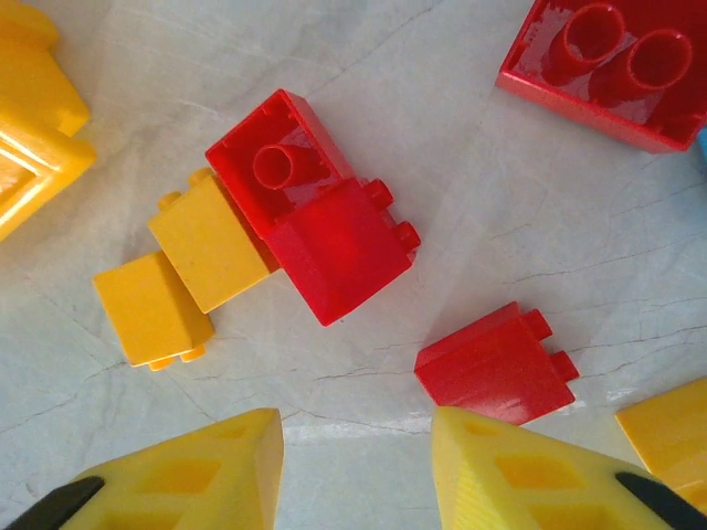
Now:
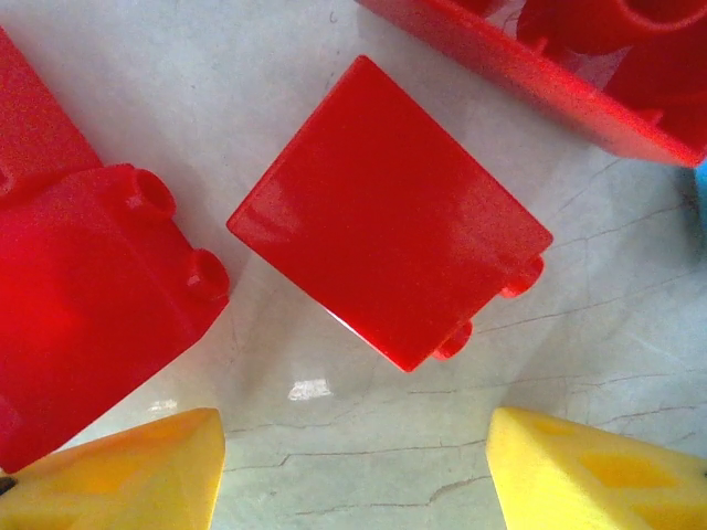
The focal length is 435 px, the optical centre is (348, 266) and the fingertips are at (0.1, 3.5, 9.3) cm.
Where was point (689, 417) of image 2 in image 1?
out of view
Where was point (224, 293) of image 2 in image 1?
[418, 246]
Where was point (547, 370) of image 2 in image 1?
[624, 295]
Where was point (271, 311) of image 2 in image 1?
[440, 260]
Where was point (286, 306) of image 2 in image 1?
[450, 257]
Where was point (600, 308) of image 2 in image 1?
[657, 252]
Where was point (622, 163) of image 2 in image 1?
[661, 159]
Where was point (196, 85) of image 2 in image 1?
[404, 134]
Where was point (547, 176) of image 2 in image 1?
[612, 170]
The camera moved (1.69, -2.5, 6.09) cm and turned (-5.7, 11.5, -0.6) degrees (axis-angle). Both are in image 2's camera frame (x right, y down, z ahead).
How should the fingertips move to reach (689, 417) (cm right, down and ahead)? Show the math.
Same point in image 1: out of view, so can't triangulate
Depth by eye ≈ 8.8 cm
Right of the camera = (x − centre x) × depth ÷ focal length = (689 − 348) × 8.8 ÷ 435 = 6.9 cm
Down from the camera = (y − centre y) × depth ÷ focal length = (417 − 266) × 8.8 ÷ 435 = 3.1 cm
Offset = (right, down, depth) − fingertips = (6.9, 3.1, 8.8) − (0.1, 3.5, 9.3) = (6.8, -0.4, -0.5) cm
Is that point where the fingertips would close? no
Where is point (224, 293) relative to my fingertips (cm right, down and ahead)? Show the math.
Same point in image 1: (418, 246)
Lens distortion: small
With the camera's turn undone = (418, 246) rotated by (5.7, -11.5, 0.6) degrees = (331, 203)
Disparity in x = 331 − 224 = 107 px
Pixels from centre = 331 − 348 = -17 px
Depth = (focal length × move right − pixels from centre × move ahead) ÷ disparity = (435 × 1.69 − (-17) × 6.09) ÷ 107 = (735.15 − (-103.53)) ÷ 107 = 838.68 ÷ 107 = 7.8 cm
Right of the camera = (x − centre x) × depth ÷ focal length = (224 − 348) × 7.8 ÷ 435 = -2.2 cm
Down from the camera = (y − centre y) × depth ÷ focal length = (293 − 266) × 7.8 ÷ 435 = 0.5 cm
Offset = (right, down, depth) − fingertips = (-2.2, 0.5, 7.8) − (0.1, 3.5, 9.3) = (-2.3, -3.0, -1.5) cm
Is that point where the fingertips would close? no
